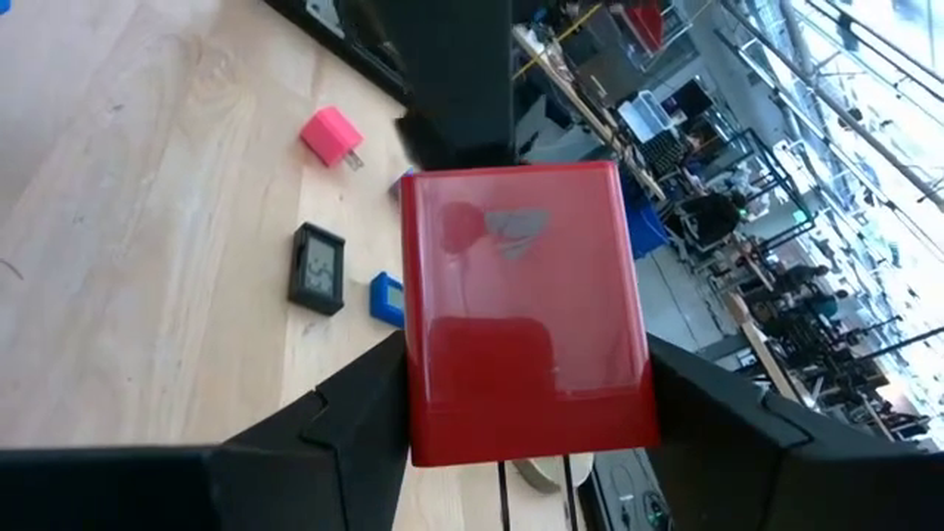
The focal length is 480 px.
> If the camera focused exactly on the glossy red rectangular block at (x=533, y=369), would the red plug adapter at (x=332, y=137) be blurred because it lies in front of the focus or behind the focus?
(1) behind the focus
(2) in front of the focus
1
> Calling sorted(objects, key=lambda o: o.y) on pixel coordinates with y pointing down, which is last, the glossy red rectangular block at (x=533, y=369) or the red plug adapter at (x=332, y=137)?
(1) the red plug adapter
(2) the glossy red rectangular block
2
> Starting your eye at the glossy red rectangular block at (x=533, y=369) in the image and moving it to the red plug adapter at (x=332, y=137), does your gaze move right or left?
(1) right
(2) left
2
> Would pulling the red plug adapter at (x=332, y=137) toward the glossy red rectangular block at (x=533, y=369) mean dragging it to the left in the image?
(1) yes
(2) no
2
